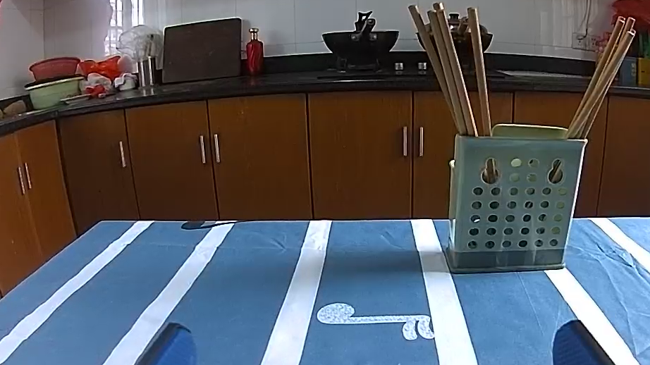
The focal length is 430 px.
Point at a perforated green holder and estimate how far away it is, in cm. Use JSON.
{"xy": [512, 192], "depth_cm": 39.8}
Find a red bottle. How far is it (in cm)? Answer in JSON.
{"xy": [254, 52], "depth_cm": 184.0}
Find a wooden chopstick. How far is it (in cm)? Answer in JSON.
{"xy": [446, 36], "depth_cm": 31.4}
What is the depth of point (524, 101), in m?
1.47
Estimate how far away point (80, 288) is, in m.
0.37
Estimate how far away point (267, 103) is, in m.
1.46
